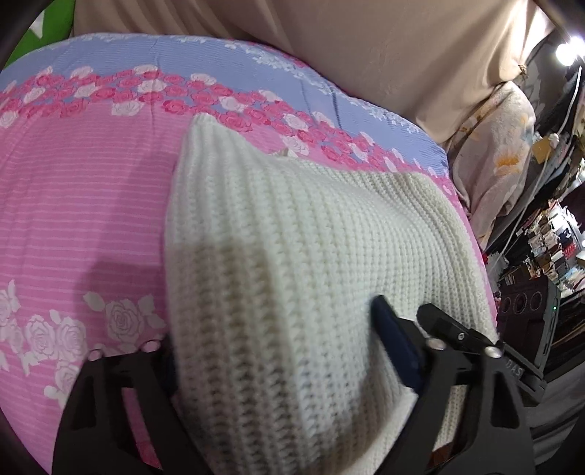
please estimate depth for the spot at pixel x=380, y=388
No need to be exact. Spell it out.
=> nine centimetres
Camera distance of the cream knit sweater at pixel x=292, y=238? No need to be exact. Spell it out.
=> nine centimetres
